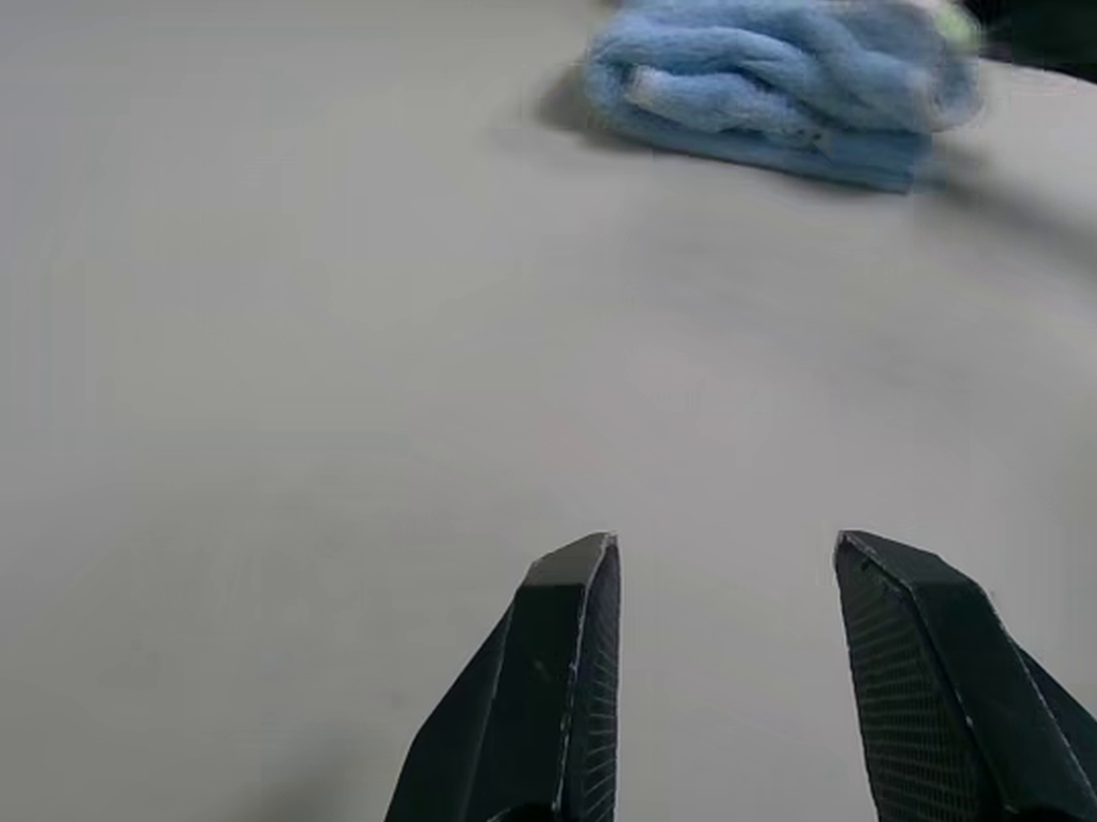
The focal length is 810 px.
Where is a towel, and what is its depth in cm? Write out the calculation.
Location: (837, 90)
Endpoints: (586, 94), (977, 94)
Span in pixels = 977 - 586 = 391 px
Physical span ≈ 16.7 cm
Distance = focal length · physical span / span in pixels = 810 · 16.7 / 391 = 34.6 cm
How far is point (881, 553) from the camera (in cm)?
8.7
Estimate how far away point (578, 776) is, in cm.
6.3
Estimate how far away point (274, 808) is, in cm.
11.2
